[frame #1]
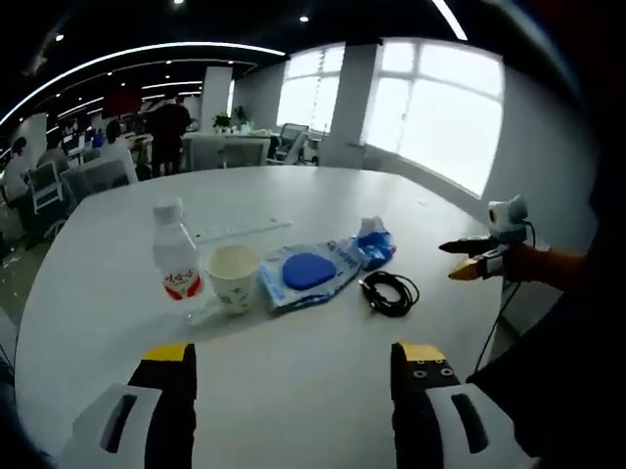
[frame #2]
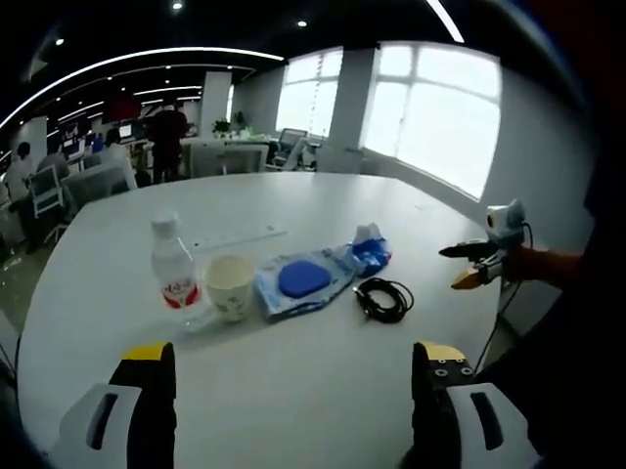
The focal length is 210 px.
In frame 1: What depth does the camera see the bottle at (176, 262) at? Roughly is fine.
Close to 197 mm.
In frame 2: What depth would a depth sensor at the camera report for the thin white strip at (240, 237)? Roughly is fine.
Somewhere near 500 mm.
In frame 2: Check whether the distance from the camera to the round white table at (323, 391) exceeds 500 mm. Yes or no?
no
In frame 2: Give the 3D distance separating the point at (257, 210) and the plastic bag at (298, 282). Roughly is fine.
Looks like 345 mm.
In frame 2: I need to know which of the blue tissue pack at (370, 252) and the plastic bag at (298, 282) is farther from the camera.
Looks like the blue tissue pack.
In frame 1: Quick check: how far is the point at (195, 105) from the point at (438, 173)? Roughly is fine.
I get 5565 mm.
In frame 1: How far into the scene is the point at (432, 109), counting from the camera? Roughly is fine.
About 1630 mm.
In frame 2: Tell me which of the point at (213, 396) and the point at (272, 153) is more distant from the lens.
The more distant is the point at (272, 153).
